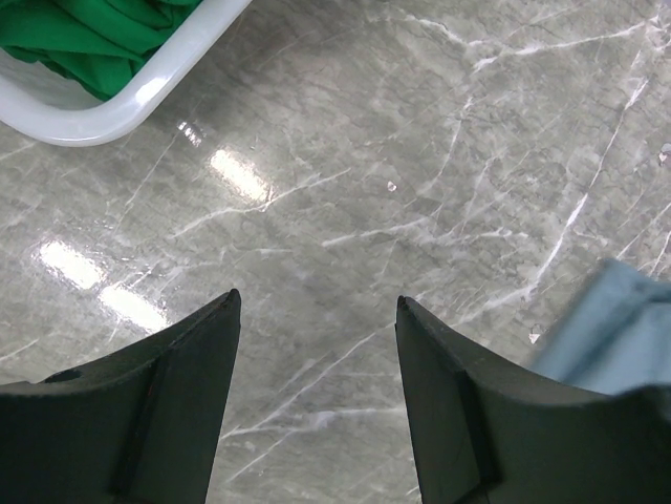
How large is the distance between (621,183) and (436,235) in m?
0.18

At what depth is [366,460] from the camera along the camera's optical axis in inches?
12.52

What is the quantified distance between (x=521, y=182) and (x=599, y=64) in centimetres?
11.9

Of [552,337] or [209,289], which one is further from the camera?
[552,337]

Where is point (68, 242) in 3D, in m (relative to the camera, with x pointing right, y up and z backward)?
(-0.170, 0.008, -0.260)

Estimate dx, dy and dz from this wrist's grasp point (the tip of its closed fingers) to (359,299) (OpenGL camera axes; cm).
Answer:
(2.4, -1.6, -15.6)

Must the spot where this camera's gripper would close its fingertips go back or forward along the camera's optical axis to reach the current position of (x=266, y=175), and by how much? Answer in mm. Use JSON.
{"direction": "forward", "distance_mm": 134}

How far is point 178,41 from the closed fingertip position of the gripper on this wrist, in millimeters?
121

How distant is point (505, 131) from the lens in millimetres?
319

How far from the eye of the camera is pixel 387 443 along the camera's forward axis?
0.32 meters

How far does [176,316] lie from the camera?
27.8 centimetres

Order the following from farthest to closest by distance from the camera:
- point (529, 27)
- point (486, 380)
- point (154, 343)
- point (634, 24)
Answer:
point (634, 24) → point (529, 27) → point (154, 343) → point (486, 380)

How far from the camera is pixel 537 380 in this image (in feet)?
0.25

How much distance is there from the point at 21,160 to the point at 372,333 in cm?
25.8

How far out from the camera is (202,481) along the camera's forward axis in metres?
0.11

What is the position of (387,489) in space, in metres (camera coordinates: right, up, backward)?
(0.043, -0.187, -0.324)

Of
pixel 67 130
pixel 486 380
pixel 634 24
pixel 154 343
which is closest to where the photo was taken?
pixel 486 380

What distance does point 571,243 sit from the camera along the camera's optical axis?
342mm

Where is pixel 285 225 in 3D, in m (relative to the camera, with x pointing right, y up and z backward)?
(-0.034, 0.021, -0.289)

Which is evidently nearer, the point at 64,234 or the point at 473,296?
the point at 64,234

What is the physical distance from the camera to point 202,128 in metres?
0.27

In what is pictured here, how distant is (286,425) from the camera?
30.2 cm

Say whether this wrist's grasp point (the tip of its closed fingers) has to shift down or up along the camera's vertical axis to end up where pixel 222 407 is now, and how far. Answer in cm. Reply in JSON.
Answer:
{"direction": "down", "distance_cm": 3.0}

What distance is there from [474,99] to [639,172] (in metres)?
0.17

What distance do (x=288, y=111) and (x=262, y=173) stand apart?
0.05m

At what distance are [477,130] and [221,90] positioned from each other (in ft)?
0.62
